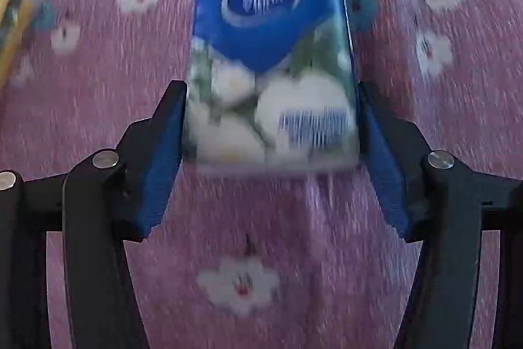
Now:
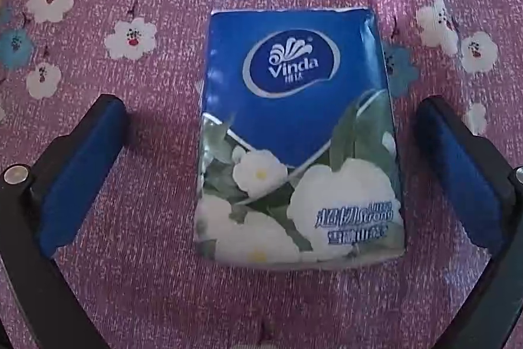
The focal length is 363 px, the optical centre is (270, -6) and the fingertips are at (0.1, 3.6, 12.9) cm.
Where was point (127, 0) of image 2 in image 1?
out of view
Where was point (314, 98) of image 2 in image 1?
[278, 22]
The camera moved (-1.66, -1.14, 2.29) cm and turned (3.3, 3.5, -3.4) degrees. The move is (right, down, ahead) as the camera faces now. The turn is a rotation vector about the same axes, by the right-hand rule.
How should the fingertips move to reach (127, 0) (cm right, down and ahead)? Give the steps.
Match in image 1: out of view, so can't triangulate
Depth by eye ≈ 14.0 cm
Right of the camera ≈ -5.8 cm
Down from the camera ≈ 0.3 cm
Offset = (right, down, depth) - fingertips = (-5.8, 0.3, 14.0) - (0.1, 3.6, 12.9) = (-5.9, -3.3, 1.1) cm
Between the fingers? no
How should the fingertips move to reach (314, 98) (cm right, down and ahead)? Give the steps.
Match in image 1: (278, 22)
Lens distortion: small
Corrected for the turn = (278, 22) rotated by (-3.3, -3.5, 3.4) degrees = (253, 43)
Shift in x = 253 - 314 = -61 px
Pixels from centre = 253 - 270 = -17 px
Depth = (focal length · move right - pixels from centre · move ahead) / shift = (363 · (-1.66) - (-17) · 2.29) / (-61) = (-602.58 - (-38.93)) / (-61) = -563.65 / (-61) = 9.2 cm
Right of the camera = (x - centre x) · depth / focal length = (314 - 270) · 9.2 / 363 = 1.1 cm
Down from the camera = (y - centre y) · depth / focal length = (98 - (-6)) · 9.2 / 363 = 2.6 cm
Offset = (right, down, depth) - fingertips = (1.1, 2.6, 9.2) - (0.1, 3.6, 12.9) = (1.0, -1.0, -3.7) cm
Between the fingers? no
